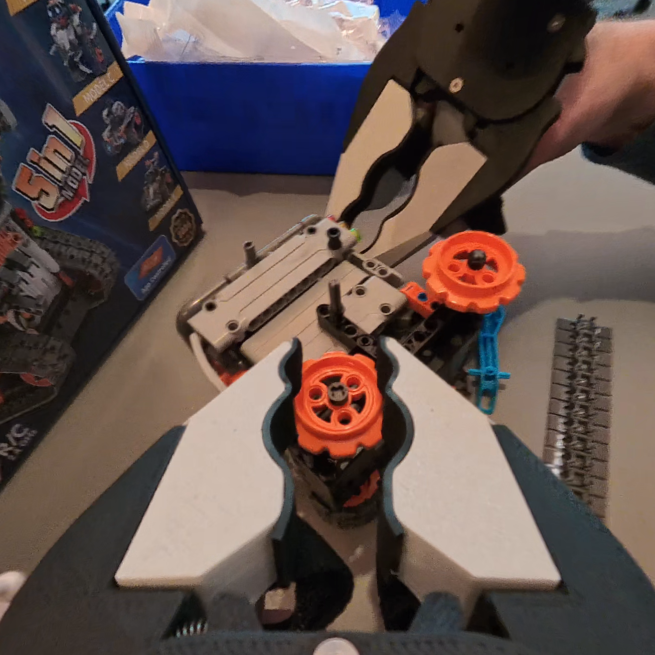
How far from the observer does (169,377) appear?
30.6cm

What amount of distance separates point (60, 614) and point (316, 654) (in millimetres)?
38

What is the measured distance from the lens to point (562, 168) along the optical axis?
413 millimetres

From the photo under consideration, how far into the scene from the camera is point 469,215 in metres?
0.221

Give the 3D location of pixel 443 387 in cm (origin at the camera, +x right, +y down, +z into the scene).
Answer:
(3.1, 1.7, 10.4)

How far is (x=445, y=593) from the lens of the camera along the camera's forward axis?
0.192 feet

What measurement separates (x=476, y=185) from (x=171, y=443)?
0.184m

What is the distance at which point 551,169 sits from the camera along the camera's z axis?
41.3 centimetres

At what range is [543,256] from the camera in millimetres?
350

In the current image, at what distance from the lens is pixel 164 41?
0.356 metres

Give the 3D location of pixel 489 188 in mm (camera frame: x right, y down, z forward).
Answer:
(78, -63, 203)

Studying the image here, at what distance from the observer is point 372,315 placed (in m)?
0.180

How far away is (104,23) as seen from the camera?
0.277 metres

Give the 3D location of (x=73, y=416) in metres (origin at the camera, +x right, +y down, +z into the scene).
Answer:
(-0.184, 0.069, 0.293)
